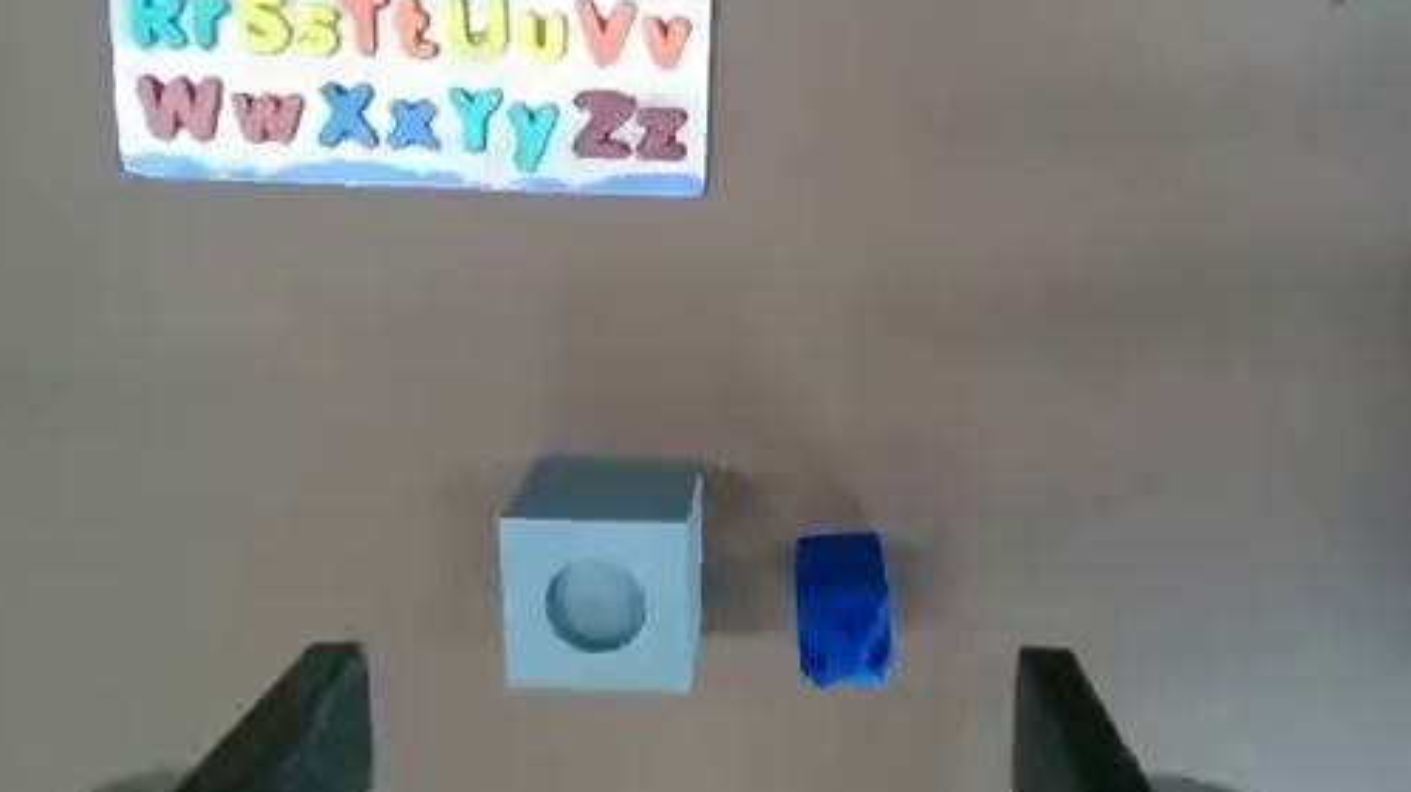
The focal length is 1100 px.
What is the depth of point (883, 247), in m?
0.559
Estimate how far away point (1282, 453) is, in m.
0.576
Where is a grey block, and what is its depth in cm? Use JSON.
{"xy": [598, 578], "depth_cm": 53.4}
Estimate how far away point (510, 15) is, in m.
0.538
